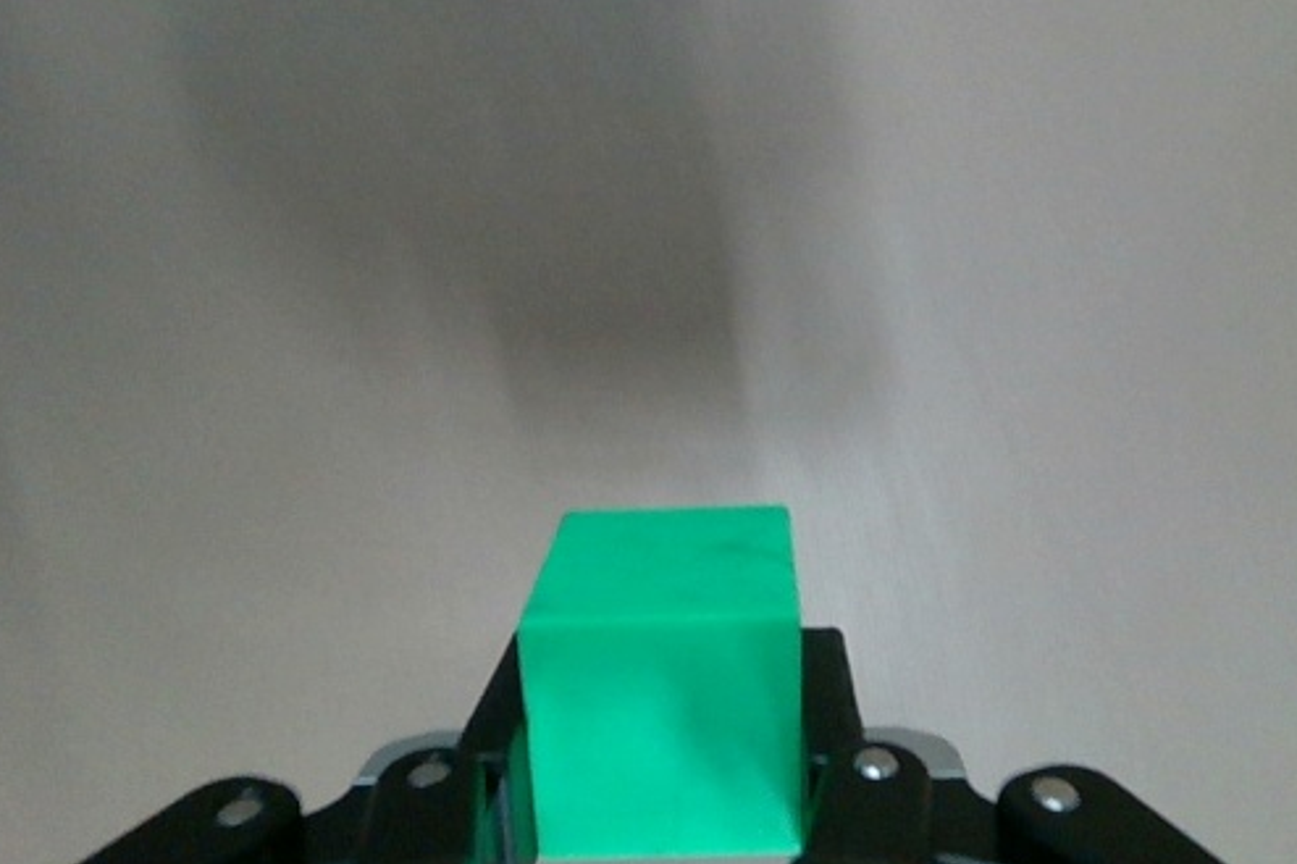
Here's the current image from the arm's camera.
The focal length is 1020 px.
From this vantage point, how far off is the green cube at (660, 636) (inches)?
Around 4.8 inches.
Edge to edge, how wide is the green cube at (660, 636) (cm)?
Around 3.3 centimeters.
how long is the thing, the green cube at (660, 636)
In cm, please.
Around 4.7 centimeters.
